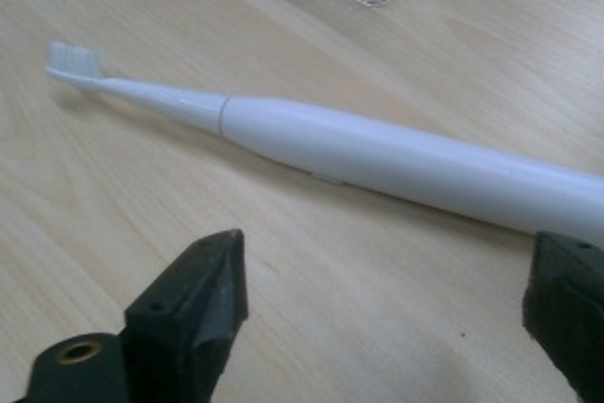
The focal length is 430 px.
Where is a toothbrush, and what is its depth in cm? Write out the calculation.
Location: (393, 163)
Opposite edges: (334, 180), (351, 114)
Size in the image = sqrt((351 - 334)^2 + (180 - 114)^2) = 68 px
Physical size ≈ 2.5 cm
Distance = focal length * physical size / size in the image = 430 * 2.5 / 68 = 15.8 cm
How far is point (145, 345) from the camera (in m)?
0.064
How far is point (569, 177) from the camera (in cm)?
14.1
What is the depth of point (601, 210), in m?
0.136
